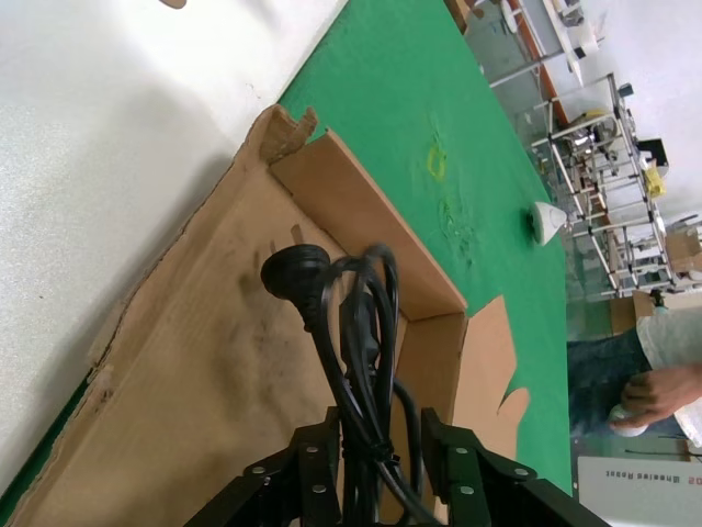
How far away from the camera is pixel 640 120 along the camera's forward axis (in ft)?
14.09

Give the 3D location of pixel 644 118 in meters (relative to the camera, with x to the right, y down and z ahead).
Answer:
(2.923, -1.487, 4.267)

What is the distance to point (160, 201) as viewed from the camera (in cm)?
21.9

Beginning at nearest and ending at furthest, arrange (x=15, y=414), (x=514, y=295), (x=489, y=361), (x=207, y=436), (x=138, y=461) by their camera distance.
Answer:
(x=15, y=414) → (x=138, y=461) → (x=207, y=436) → (x=489, y=361) → (x=514, y=295)

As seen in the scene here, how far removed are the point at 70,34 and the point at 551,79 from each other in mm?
5116

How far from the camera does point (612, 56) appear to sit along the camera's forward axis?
4.00 m

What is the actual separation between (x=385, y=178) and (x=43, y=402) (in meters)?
0.30

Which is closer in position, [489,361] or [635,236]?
[489,361]

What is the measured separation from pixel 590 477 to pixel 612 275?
344.3 cm

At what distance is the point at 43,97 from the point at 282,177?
4.86 inches

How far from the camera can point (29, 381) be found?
16.2cm

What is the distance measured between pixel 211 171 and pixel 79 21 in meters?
0.09

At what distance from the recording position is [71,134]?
193 mm

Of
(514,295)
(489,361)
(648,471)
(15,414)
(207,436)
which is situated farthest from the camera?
(648,471)

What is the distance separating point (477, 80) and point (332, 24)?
1.114 ft

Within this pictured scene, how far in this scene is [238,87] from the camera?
27.8 centimetres

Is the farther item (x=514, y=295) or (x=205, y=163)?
(x=514, y=295)

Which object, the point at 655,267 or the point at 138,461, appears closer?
the point at 138,461

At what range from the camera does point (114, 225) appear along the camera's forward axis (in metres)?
0.20

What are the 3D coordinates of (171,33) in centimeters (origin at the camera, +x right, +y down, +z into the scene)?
(-10.5, -13.5, 24.7)

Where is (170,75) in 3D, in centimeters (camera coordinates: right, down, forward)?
(-10.3, -10.8, 24.0)

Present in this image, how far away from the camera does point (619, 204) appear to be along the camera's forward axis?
455.1 cm

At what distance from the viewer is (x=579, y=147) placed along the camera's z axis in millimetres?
4460
